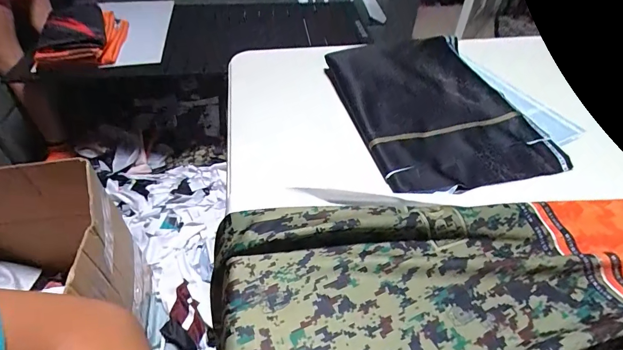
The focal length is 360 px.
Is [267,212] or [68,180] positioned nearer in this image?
[267,212]

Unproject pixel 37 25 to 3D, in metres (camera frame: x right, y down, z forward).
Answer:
(-0.836, -0.455, 1.102)

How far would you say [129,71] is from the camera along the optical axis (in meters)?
1.13

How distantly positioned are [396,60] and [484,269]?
301 millimetres

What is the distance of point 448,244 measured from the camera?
326 mm

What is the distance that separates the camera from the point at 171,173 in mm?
1332

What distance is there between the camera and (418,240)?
0.33m

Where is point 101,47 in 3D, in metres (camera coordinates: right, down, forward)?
(-0.627, -0.383, 1.082)

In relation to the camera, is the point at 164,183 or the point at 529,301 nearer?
the point at 529,301

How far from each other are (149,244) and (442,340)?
1.07 m

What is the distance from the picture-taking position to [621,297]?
0.965 ft

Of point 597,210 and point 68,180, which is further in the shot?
point 68,180

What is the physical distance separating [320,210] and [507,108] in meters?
0.29

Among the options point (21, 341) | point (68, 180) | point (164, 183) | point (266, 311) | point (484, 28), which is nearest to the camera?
point (21, 341)

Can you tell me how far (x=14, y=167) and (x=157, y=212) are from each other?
509 millimetres

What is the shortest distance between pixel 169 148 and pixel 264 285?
1.32 meters

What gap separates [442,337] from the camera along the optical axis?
0.872ft

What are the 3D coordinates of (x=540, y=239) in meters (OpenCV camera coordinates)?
(0.207, 0.059, 0.327)

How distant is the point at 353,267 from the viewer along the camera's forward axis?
0.30 m

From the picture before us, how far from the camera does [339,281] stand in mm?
292

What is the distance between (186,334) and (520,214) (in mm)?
898

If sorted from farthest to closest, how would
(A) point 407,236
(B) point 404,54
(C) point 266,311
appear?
(B) point 404,54 > (A) point 407,236 > (C) point 266,311

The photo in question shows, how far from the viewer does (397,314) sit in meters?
0.28
